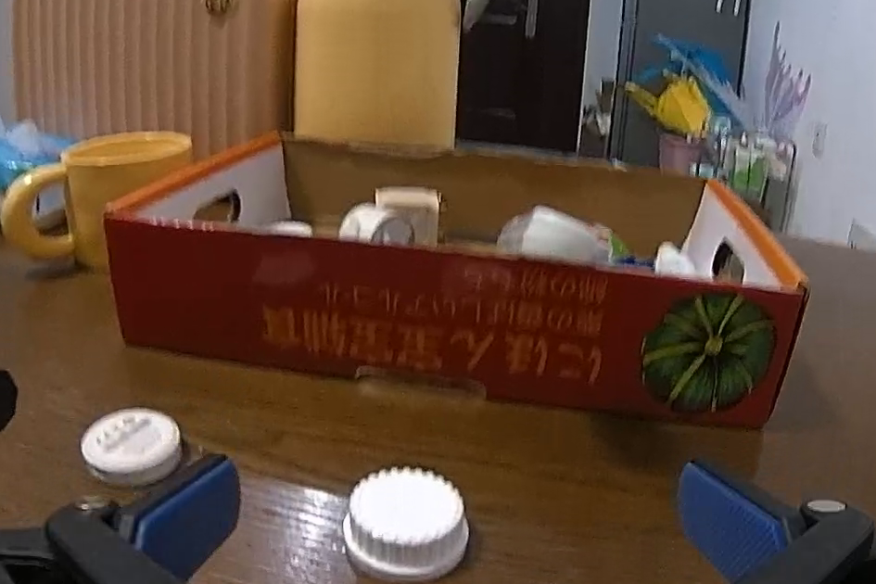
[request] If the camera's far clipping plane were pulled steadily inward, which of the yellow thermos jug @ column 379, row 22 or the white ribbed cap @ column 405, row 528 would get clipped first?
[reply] The yellow thermos jug
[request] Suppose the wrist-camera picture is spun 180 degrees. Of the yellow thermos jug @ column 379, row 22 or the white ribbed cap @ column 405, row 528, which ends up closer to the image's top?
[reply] The white ribbed cap
